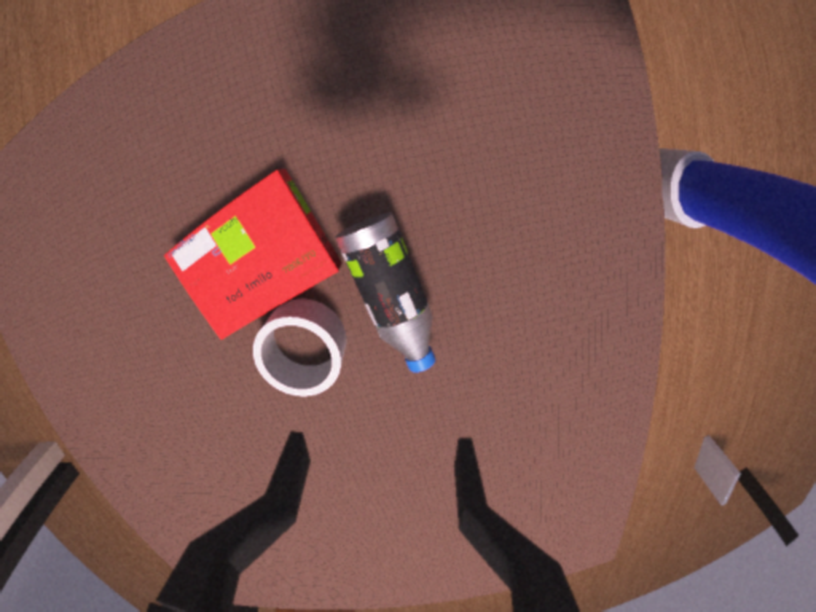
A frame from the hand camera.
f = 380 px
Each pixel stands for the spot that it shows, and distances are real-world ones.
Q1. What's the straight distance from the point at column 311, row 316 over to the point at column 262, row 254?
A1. 78 mm

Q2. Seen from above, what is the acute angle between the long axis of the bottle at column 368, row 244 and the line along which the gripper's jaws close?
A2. 68 degrees

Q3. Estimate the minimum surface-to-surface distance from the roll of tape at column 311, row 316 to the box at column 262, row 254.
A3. 6 mm

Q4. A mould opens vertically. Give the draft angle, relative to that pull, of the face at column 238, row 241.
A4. 90 degrees

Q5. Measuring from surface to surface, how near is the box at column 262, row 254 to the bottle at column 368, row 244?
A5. 11 mm

